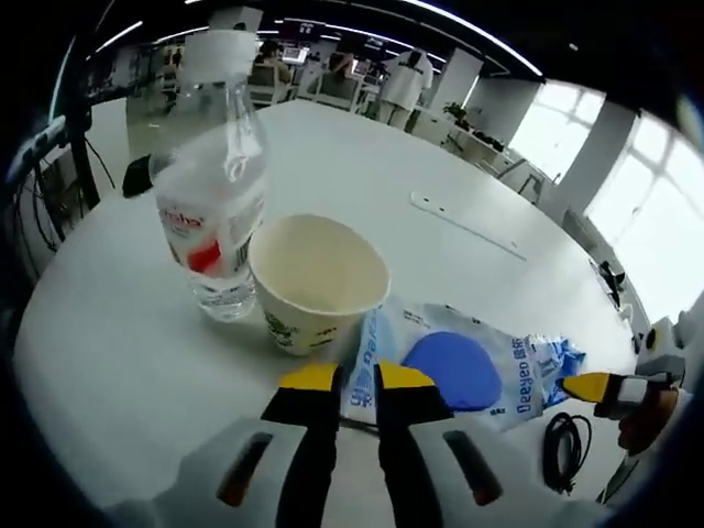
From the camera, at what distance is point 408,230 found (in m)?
0.312

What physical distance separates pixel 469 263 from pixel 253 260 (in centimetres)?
29.1

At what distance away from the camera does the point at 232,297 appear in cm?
13.2

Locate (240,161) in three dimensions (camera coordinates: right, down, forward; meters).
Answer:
(-0.049, -0.042, 0.080)

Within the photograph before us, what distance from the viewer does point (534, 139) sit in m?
2.660

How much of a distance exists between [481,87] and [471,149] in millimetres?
2903

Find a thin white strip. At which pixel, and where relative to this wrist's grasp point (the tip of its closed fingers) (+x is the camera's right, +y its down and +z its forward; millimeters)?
[466,223], offset (203, -122, 270)

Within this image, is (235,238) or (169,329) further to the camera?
(169,329)

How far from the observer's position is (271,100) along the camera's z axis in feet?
6.274

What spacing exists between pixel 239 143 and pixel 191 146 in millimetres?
20

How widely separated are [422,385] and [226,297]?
121 millimetres

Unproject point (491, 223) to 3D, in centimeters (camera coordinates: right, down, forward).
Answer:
(29.0, -8.5, 44.6)

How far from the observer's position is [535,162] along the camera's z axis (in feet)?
8.692

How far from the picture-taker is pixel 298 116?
563mm

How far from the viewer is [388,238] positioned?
0.933 feet

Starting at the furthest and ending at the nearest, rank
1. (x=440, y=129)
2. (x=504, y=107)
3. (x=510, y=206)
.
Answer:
(x=504, y=107) > (x=440, y=129) > (x=510, y=206)

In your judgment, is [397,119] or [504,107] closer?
[397,119]

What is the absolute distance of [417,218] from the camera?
13.53 inches
